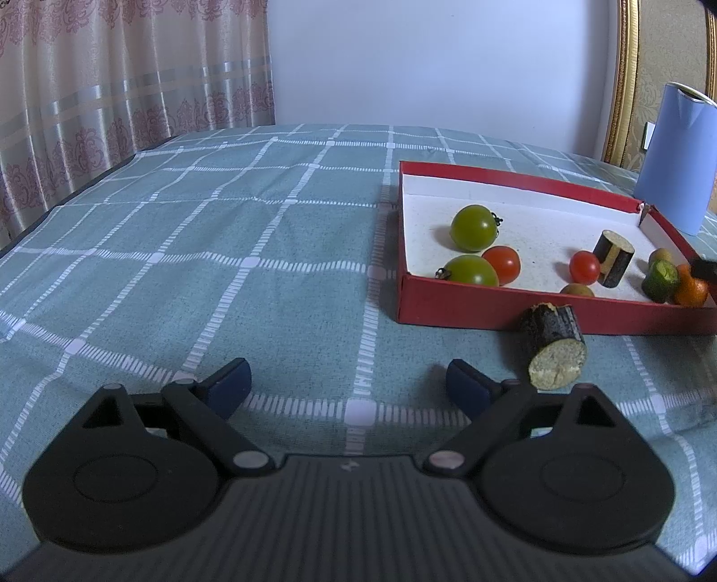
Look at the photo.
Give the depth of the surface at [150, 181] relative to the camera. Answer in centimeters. 39 cm
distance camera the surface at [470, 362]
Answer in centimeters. 16 cm
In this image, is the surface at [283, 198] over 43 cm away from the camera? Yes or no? No
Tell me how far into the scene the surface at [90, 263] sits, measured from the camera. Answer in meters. 0.24 m
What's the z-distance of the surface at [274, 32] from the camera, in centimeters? 99 cm
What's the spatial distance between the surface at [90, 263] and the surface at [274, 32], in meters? 1.21 m
